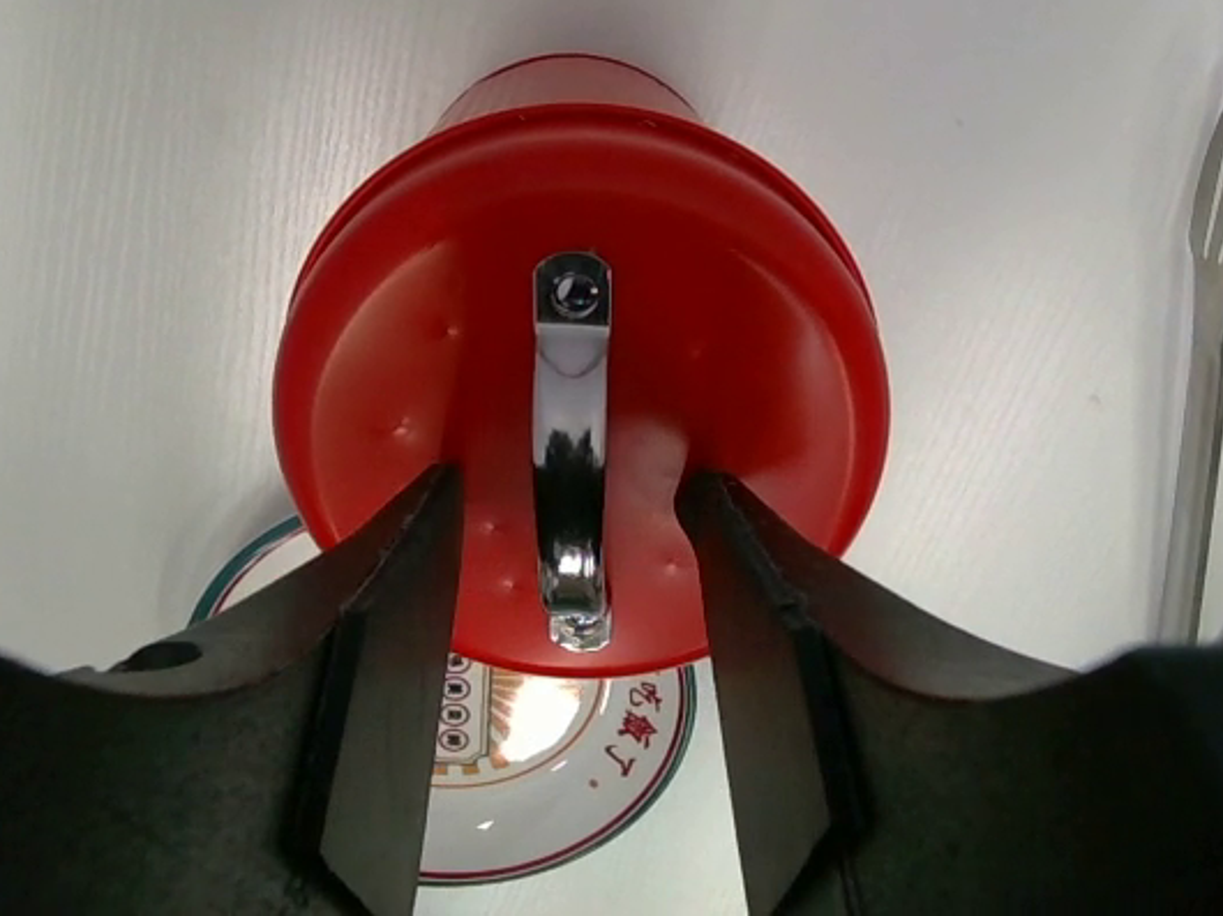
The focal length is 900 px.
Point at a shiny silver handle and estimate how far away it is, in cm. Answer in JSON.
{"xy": [571, 282], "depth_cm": 13.5}
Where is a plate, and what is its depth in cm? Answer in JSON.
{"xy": [550, 764], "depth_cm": 38.5}
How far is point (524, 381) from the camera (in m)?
0.149
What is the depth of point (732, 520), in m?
0.119
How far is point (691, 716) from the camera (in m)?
0.358
